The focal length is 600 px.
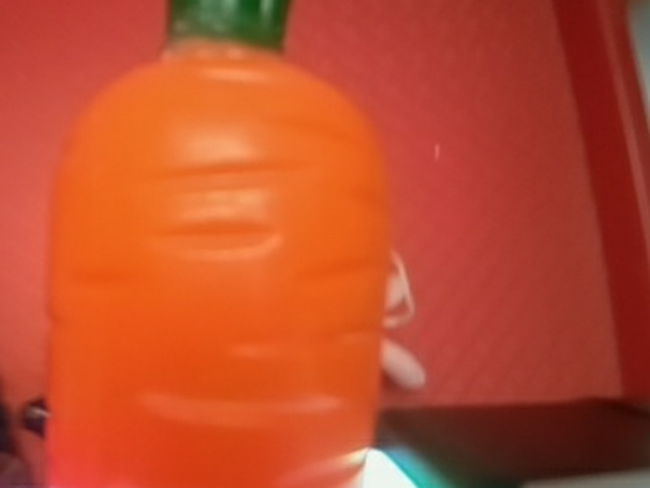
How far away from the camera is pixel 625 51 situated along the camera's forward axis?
0.779 feet

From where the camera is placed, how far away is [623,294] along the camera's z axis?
234 mm

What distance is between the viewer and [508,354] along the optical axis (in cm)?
22.7

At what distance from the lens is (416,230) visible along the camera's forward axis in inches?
8.93

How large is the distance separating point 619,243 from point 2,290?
0.725 ft

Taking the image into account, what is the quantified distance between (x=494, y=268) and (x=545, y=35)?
0.09 m

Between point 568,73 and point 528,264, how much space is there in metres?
0.08

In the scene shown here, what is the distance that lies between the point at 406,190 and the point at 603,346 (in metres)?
0.09

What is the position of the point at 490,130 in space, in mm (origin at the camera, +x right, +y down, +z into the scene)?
(61, -42, 239)

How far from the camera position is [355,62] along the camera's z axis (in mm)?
232

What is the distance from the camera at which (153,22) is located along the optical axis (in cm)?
21.8

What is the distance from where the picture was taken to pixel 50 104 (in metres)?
0.20

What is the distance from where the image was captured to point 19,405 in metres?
0.19

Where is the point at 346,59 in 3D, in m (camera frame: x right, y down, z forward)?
(0.008, -0.068, 0.231)

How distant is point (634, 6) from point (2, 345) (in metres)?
0.26

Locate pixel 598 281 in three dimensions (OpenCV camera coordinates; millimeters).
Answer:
(100, 14, 238)

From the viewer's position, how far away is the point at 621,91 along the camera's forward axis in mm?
234

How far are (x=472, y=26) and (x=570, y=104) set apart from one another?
47 mm
